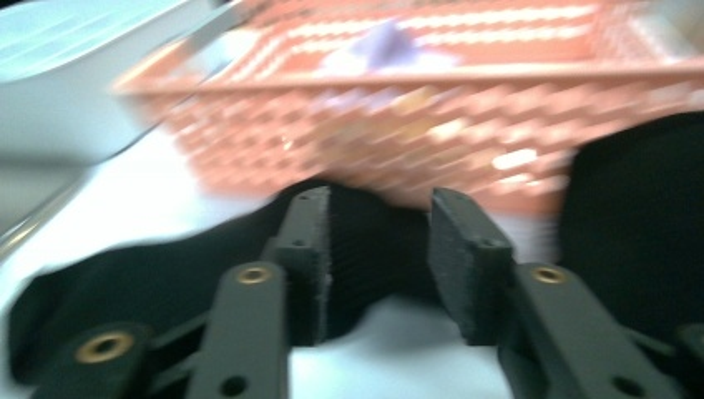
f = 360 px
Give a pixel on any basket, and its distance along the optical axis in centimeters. x=399, y=107, 16 cm
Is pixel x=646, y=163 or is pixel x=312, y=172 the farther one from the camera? Pixel x=312, y=172
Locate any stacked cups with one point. Not in view
